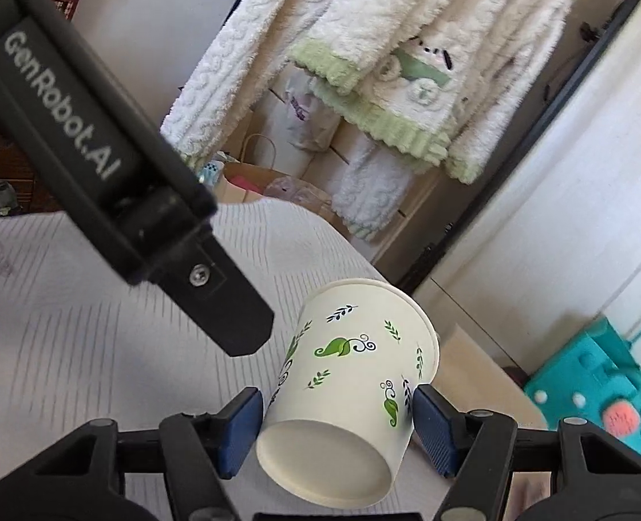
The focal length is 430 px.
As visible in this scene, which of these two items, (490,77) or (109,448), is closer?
(109,448)

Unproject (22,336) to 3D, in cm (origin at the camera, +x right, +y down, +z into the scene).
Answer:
(-15.1, 3.5, 17.5)

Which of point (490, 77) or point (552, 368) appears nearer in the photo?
point (552, 368)

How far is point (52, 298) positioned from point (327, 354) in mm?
164

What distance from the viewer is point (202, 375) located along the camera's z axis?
0.22 meters

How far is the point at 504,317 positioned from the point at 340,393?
2.920 ft

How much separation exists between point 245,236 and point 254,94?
0.61m

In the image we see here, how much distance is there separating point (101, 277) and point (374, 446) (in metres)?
0.20

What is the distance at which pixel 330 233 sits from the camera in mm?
434

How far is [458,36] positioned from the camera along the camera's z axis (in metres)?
0.59

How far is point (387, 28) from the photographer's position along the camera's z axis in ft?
1.77

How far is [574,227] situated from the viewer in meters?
0.80

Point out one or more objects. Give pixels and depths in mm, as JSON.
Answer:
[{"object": "white striped tablecloth", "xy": [43, 335], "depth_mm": 183}]

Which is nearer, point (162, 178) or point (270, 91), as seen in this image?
point (162, 178)

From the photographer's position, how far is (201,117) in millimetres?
811

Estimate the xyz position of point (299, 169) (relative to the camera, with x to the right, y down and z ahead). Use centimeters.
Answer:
(-6.7, -29.1, 133.9)

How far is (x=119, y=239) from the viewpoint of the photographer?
7.1 centimetres

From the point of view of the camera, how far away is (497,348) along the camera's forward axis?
3.028ft
